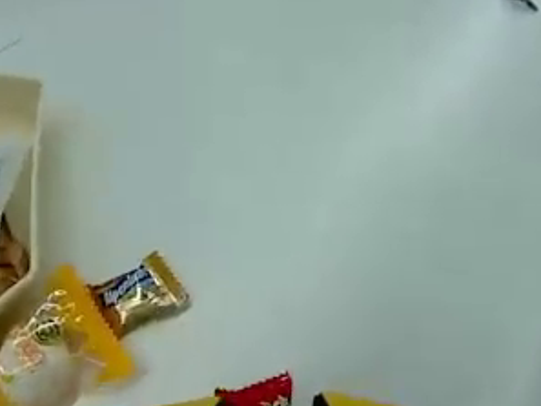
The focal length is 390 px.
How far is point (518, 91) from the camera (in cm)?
35.0
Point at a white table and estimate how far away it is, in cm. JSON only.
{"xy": [367, 139], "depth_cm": 23.9}
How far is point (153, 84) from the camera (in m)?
0.228
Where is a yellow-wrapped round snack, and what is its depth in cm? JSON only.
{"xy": [46, 354], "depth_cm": 12.0}
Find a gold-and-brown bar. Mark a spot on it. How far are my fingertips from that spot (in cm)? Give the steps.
Where the fingertips would meet: at (258, 376), depth ≈ 12.4 cm
Gold-and-brown bar: at (141, 294), depth ≈ 15.2 cm
Forward = object depth - fingertip depth = 15.2 - 12.4 = 2.8 cm
Right of the fingertips ≈ -4.9 cm
Down from the fingertips ≈ -2.3 cm
Straight-line distance = sqrt(forward^2 + right^2 + down^2) = sqrt(2.8^2 + (-4.9)^2 + (-2.3)^2) = 6.1 cm
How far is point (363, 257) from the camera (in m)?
0.192
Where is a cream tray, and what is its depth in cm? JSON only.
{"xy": [13, 93], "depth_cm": 17.1}
